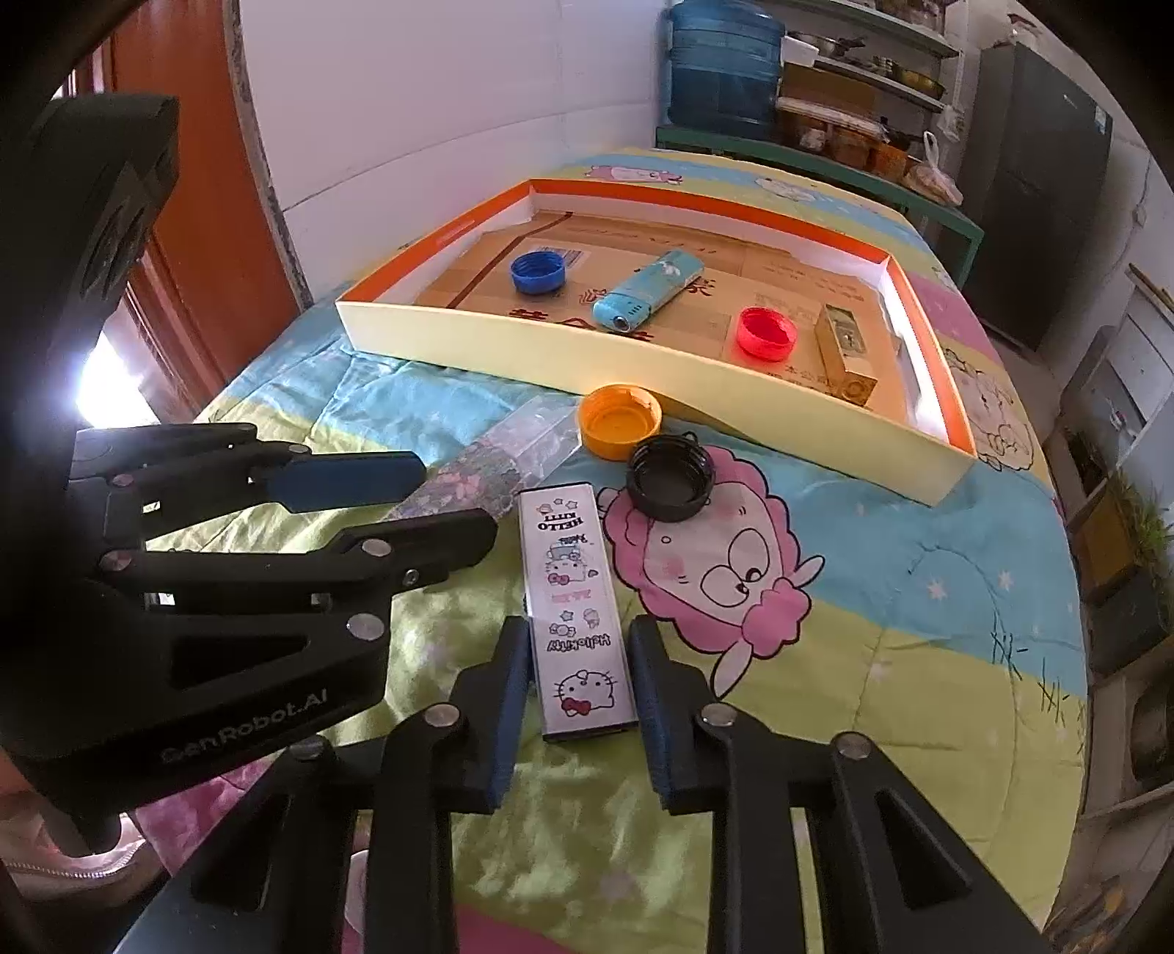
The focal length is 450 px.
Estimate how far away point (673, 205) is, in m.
0.287
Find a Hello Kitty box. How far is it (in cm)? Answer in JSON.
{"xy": [575, 610], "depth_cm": 12.2}
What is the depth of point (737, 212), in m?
0.271
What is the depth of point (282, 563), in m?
0.076
